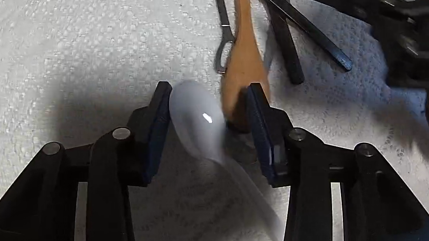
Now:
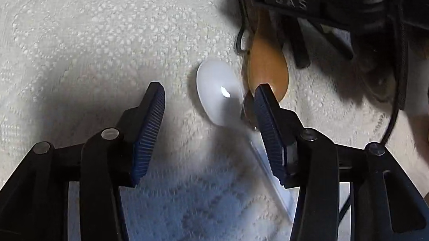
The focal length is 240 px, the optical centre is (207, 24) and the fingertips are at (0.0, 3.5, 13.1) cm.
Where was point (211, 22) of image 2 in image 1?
[186, 38]
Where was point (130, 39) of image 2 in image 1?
[97, 64]
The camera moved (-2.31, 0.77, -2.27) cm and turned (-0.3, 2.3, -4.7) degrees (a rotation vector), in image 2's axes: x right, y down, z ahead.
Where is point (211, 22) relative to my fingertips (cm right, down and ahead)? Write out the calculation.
In image 1: (186, 38)
Lens distortion: small
Corrected for the turn = (186, 38) rotated by (0.3, -2.3, 4.7) degrees = (175, 35)
Parallax in x = 175 - 211 = -36 px
Pixels from centre = 175 - 207 = -32 px
Depth = (focal length × move right - pixels from centre × move ahead) / parallax = (240 × (-2.31) - (-32) × (-2.27)) / (-36) = (-554.4 - 72.64) / (-36) = -627.04 / (-36) = 17.4 cm
Right of the camera = (x - centre x) × depth / focal length = (211 - 207) × 17.4 / 240 = 0.3 cm
Down from the camera = (y - centre y) × depth / focal length = (22 - 24) × 17.4 / 240 = -0.1 cm
Offset = (right, down, depth) - fingertips = (0.3, -0.1, 17.4) - (0.0, 3.5, 13.1) = (0.3, -3.6, 4.3) cm
If I closed now, would that point be between the fingertips? no
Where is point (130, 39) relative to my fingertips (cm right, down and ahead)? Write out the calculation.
In image 1: (97, 64)
Lens distortion: too large to triangulate
Depth by eye ≈ 15.1 cm
Right of the camera ≈ -5.0 cm
Down from the camera ≈ 0.9 cm
Offset = (right, down, depth) - fingertips = (-5.0, 0.9, 15.1) - (0.0, 3.5, 13.1) = (-5.0, -2.6, 2.0) cm
If I closed now, would that point be between the fingertips? no
